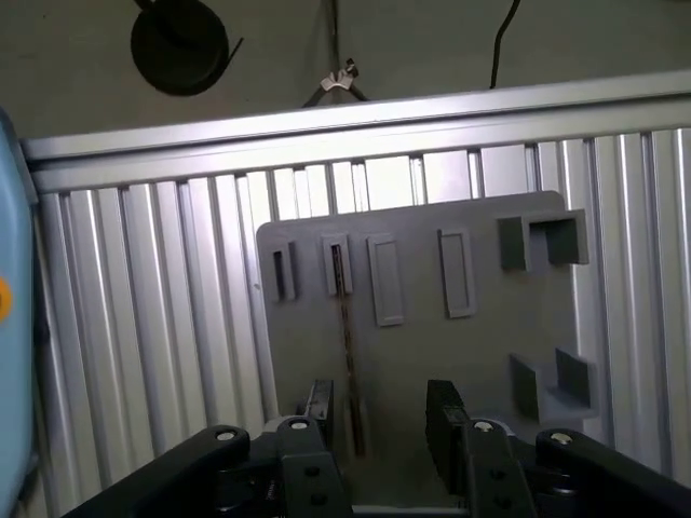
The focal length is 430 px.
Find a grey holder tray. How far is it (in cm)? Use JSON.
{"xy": [457, 286], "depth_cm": 27.7}
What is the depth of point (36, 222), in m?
0.28
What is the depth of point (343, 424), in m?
0.28
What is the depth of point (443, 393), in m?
0.14
